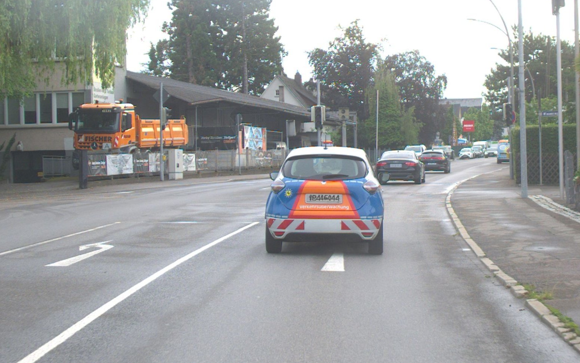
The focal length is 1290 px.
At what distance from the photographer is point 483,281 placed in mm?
14361

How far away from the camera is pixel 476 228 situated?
75.1 ft

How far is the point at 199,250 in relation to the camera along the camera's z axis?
1800 cm

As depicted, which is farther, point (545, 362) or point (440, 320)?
point (440, 320)

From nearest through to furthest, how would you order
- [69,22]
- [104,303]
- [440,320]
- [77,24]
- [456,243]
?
[440,320] → [104,303] → [456,243] → [69,22] → [77,24]

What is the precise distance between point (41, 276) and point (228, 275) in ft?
6.95

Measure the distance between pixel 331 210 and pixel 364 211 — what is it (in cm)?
45

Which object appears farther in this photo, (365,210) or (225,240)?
(225,240)

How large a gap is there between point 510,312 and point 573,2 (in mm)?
21975

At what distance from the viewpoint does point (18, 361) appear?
29.0 feet

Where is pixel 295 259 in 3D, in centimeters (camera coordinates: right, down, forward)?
(7, 103, 1708)

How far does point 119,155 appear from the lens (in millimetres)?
50581

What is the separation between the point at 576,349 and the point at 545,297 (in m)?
2.99

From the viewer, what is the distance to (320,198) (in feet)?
57.7

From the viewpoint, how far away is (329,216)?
17.5 metres

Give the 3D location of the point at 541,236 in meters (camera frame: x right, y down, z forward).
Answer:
(3.96, 0.86, 20.19)

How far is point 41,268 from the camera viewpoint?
1518 centimetres

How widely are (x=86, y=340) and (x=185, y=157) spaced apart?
48181mm

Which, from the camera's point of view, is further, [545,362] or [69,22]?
[69,22]

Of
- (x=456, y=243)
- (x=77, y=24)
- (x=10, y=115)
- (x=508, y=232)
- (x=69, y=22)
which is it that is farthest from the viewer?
(x=10, y=115)

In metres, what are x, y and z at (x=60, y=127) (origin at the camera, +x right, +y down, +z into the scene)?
(-11.38, -2.64, 63.82)

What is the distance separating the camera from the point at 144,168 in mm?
57052

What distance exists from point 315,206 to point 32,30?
31.3m
